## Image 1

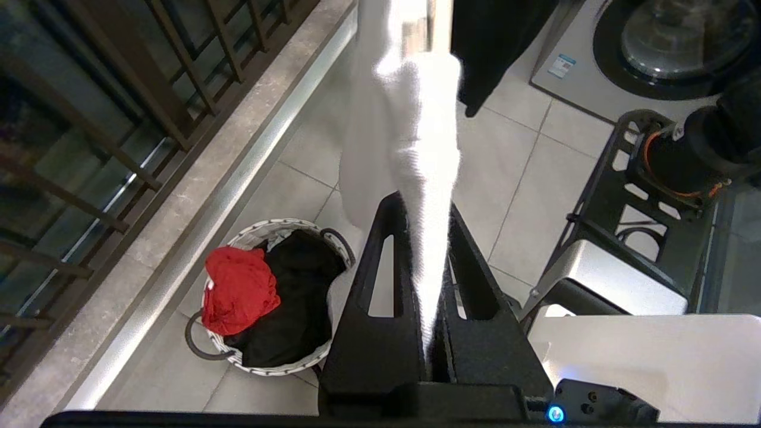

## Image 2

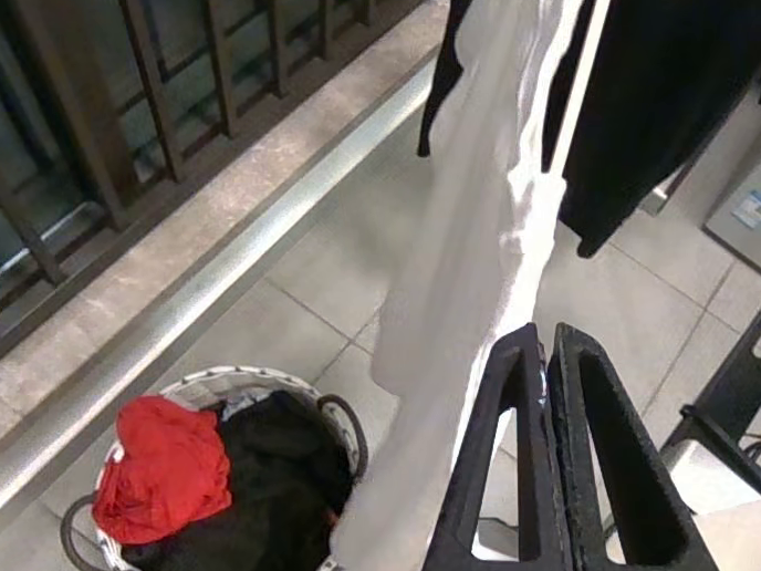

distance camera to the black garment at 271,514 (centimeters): 104.0
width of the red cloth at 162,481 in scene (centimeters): 17.7
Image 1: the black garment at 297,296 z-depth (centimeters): 93.7
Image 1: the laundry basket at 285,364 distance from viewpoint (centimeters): 90.4
